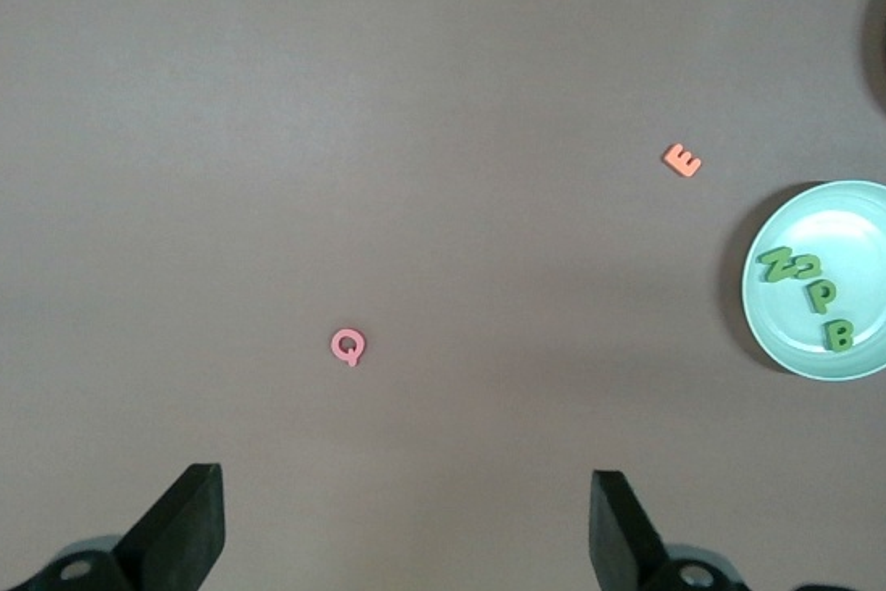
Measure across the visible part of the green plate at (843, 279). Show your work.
True size ≈ 19.7 cm
Edges: (843, 181), (843, 380)
Size in pixels = 380 - 181 = 199 px
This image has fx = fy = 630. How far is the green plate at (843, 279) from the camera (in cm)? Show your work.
Distance = focal length · true size / size in pixels = 630 · 19.7 / 199 = 62.4 cm
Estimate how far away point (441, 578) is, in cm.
67.2
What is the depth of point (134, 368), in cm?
63.9
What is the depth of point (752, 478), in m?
0.66
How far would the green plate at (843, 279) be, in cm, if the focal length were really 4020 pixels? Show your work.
Distance = focal length · true size / size in pixels = 4020 · 19.7 / 199 = 398.0 cm
